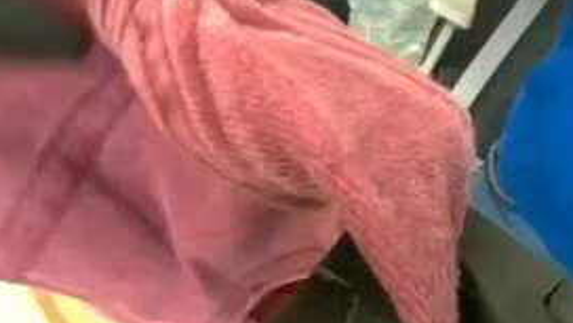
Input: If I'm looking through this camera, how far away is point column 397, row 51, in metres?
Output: 2.504 m
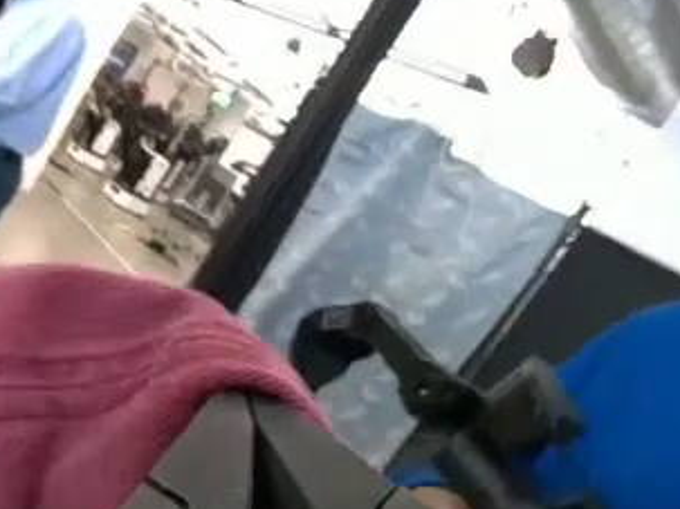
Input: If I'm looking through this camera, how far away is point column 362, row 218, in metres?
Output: 2.747 m
